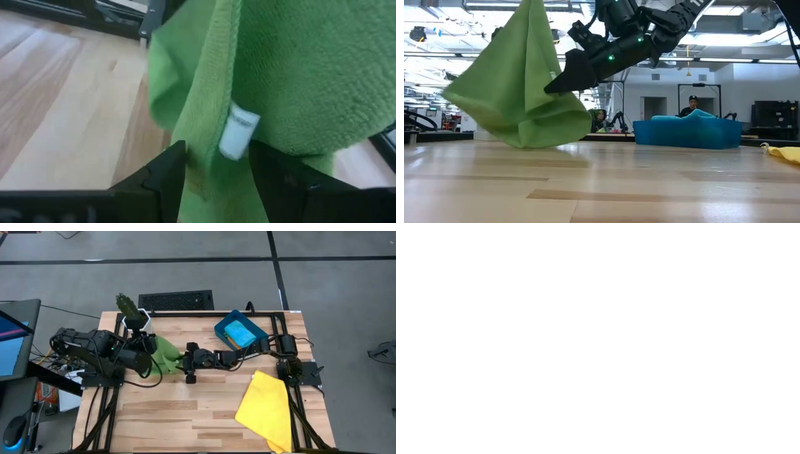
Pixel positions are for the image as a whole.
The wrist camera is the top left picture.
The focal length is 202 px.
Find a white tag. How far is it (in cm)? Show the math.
Pixel: (238, 138)
Edges: (224, 127), (250, 138)
Apparent size = √((250 − 224)² + (138 − 127)²) = 28 px
Physical size ≈ 1.2 cm
Distance from the camera = focal length × physical size ÷ apparent size = 202 × 1.2 ÷ 28 = 8.7 cm
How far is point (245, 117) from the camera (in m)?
0.083
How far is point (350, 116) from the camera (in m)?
0.075
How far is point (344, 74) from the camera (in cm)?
7.3
